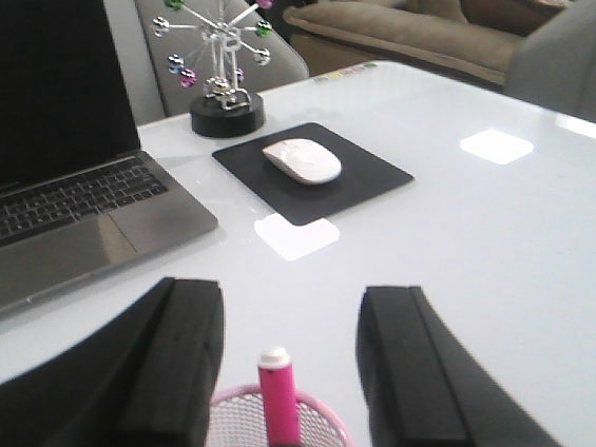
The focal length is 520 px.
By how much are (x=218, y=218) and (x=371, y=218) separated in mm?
156

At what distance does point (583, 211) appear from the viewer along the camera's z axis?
1.713 feet

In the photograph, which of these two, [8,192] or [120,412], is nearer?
[120,412]

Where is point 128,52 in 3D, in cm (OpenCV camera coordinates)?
(-27.8, -28.0, 83.7)

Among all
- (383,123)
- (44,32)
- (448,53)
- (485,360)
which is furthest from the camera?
(448,53)

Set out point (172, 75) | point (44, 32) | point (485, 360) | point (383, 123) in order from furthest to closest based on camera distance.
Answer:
point (172, 75)
point (383, 123)
point (44, 32)
point (485, 360)

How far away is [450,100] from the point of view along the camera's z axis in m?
0.764

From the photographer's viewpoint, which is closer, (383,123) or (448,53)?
(383,123)

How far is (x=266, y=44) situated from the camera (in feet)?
2.872

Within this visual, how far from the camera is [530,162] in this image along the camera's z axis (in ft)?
1.989

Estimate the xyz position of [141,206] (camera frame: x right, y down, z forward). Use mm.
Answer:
(-162, -18, 535)

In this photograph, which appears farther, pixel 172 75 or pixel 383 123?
pixel 172 75

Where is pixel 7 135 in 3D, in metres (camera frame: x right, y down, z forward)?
(-0.311, -0.095, 0.555)

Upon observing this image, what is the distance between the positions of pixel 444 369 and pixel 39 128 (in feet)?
1.930

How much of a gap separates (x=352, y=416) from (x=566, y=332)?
0.179 meters

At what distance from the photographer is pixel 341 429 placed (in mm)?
228

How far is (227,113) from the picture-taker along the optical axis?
0.678 meters

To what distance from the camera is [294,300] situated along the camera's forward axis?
0.430 meters

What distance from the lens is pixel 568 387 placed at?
0.358 m

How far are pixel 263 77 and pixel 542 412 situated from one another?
0.700 m

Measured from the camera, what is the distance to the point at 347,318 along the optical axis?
0.412 m

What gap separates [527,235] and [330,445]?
34.1 centimetres

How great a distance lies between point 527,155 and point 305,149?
268 mm
